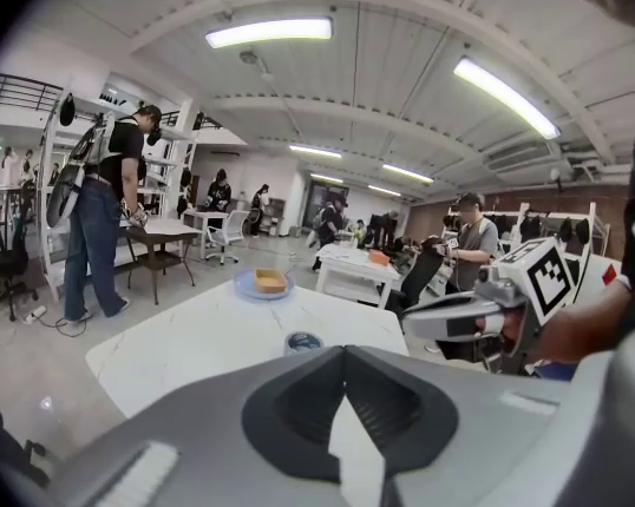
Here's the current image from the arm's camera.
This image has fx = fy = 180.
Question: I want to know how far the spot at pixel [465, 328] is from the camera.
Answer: Roughly 0.13 m

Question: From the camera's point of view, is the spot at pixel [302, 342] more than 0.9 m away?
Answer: Nope

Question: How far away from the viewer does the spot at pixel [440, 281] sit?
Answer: Roughly 3.11 m

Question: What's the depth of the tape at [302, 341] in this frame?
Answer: Roughly 0.42 m

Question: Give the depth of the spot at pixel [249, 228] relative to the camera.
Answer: Roughly 5.09 m

